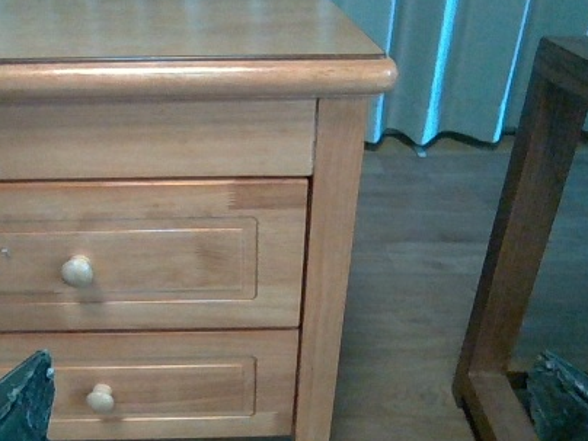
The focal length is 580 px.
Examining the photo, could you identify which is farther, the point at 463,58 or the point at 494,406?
the point at 463,58

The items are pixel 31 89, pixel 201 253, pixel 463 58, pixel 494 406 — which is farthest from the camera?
pixel 463 58

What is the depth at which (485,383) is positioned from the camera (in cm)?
75.1

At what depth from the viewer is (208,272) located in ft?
1.587

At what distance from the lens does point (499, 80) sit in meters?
1.510

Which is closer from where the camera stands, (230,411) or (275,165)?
(275,165)

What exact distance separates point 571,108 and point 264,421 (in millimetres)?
431

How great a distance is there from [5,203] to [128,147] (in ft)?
0.361

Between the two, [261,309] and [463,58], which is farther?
[463,58]

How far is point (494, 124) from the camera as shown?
1569mm

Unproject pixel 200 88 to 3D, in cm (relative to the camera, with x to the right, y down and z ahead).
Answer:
(-6.5, -9.1, 39.6)

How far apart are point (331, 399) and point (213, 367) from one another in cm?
12.6

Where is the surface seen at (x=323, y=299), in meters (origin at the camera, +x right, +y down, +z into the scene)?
(0.025, 0.069, 0.512)

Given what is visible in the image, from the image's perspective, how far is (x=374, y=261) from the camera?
1.099 m

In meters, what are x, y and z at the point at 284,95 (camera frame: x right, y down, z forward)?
(-0.007, -0.088, 0.410)

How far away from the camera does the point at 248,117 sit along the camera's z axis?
0.420 metres

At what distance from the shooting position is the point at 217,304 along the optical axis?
0.502 m

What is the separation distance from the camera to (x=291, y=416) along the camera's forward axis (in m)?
0.591

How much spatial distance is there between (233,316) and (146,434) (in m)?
0.182

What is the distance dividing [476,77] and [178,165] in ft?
4.138

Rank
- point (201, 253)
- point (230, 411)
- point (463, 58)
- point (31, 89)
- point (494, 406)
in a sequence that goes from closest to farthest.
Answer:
1. point (31, 89)
2. point (201, 253)
3. point (230, 411)
4. point (494, 406)
5. point (463, 58)

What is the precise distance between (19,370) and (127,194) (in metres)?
0.364

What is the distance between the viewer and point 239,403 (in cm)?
57.2
